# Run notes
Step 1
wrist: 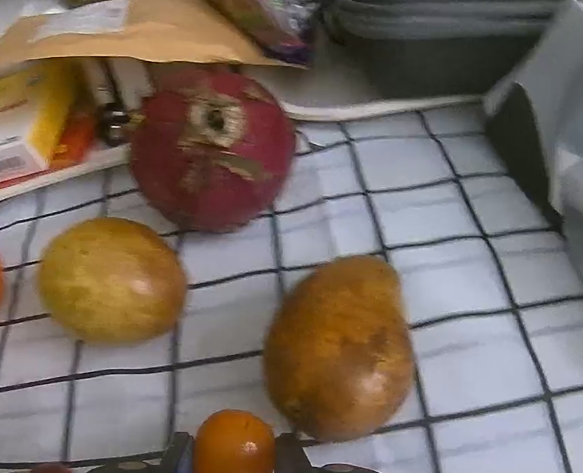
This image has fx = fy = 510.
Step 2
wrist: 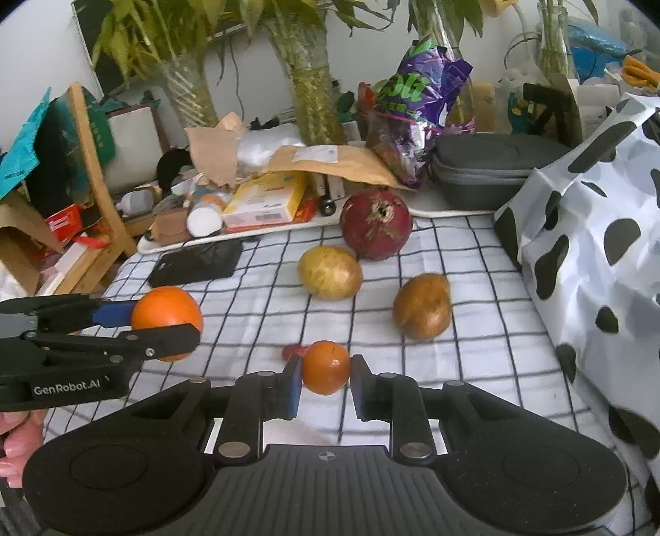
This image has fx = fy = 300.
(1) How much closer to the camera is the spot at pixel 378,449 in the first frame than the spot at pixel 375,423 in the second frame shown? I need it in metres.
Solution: 0.047 m
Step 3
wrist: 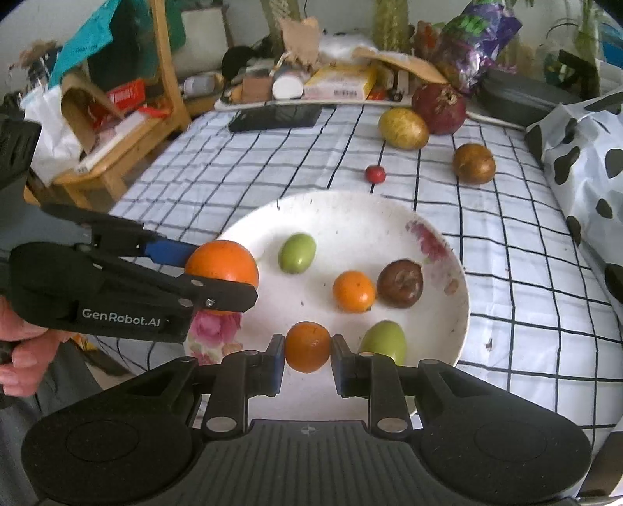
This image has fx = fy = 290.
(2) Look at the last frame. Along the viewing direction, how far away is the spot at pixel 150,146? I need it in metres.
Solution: around 0.727 m
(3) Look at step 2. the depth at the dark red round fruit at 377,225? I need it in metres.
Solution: around 0.292 m
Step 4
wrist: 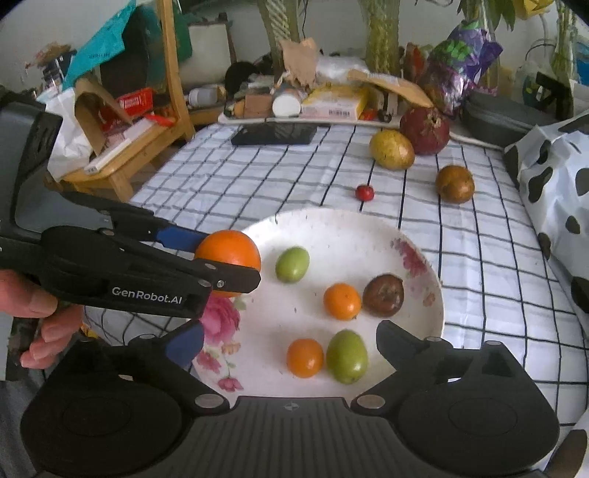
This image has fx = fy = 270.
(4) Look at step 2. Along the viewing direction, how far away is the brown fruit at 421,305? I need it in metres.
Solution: around 0.234 m
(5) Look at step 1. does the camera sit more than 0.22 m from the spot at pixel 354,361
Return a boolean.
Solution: false
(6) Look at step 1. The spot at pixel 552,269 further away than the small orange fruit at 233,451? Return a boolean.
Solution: true
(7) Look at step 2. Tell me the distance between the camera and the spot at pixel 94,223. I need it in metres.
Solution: around 0.716 m
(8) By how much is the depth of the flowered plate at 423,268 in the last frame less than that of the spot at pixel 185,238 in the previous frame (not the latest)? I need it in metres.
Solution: 0.089 m
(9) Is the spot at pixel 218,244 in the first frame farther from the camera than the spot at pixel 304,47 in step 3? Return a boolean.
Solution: false
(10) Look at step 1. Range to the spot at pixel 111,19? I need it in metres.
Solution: around 0.296 m
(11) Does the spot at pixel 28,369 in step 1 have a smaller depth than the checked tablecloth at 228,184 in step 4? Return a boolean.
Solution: true
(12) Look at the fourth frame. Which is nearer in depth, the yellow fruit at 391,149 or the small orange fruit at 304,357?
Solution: the small orange fruit
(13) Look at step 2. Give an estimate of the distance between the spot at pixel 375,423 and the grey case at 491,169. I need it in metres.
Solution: around 0.286 m
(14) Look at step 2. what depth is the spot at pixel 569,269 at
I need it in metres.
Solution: around 0.205 m
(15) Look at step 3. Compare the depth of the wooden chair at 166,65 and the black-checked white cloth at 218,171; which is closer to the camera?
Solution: the black-checked white cloth
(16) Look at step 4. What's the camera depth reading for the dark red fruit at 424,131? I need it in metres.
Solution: around 0.316 m
